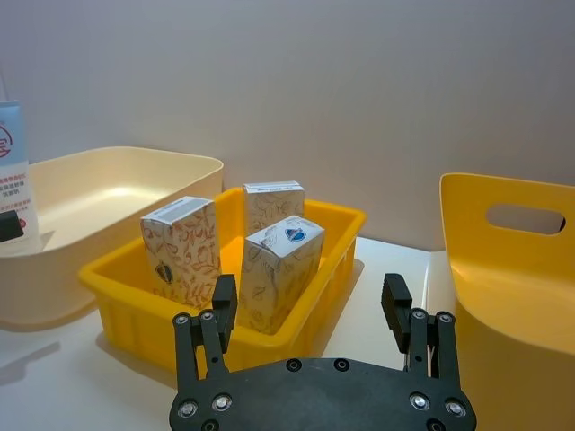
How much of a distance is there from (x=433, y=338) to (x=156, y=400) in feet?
0.68

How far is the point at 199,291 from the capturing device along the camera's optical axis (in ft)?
1.08

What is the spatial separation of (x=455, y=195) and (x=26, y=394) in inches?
17.41

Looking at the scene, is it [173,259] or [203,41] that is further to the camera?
[203,41]

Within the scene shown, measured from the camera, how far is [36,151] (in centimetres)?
75.5

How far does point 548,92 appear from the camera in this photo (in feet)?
1.21

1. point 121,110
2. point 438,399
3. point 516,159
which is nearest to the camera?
point 438,399

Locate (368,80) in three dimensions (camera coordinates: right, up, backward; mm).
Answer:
(98, 167, -434)

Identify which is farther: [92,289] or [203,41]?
[203,41]

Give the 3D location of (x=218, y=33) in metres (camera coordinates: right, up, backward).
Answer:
(-0.097, 0.253, -0.487)

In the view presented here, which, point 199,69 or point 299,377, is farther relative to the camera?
point 199,69

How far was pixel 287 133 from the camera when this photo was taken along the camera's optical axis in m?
0.50

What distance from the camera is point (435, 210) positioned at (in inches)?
18.10

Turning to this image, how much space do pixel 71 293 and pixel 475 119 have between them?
457 mm

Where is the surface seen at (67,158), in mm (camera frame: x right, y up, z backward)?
(-342, 88, -542)

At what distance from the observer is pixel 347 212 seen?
1.331 ft

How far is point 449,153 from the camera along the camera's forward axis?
428 mm

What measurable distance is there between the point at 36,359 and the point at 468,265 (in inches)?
17.98

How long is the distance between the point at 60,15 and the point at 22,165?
350 mm

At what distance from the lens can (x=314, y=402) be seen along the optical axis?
0.11 meters

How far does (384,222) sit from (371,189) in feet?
0.17

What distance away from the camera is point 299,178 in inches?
20.48

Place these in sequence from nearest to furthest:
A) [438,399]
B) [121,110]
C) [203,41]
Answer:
[438,399] → [203,41] → [121,110]
